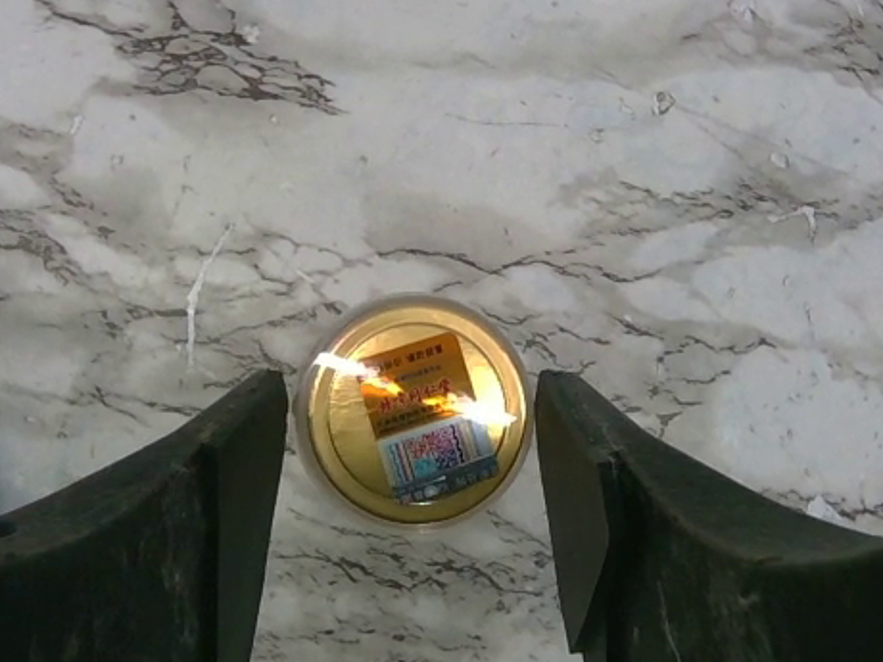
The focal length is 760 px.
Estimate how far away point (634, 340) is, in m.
0.23
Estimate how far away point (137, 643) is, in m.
0.07
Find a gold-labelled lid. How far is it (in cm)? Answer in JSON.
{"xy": [413, 403], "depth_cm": 12.5}
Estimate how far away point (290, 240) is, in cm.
22.3
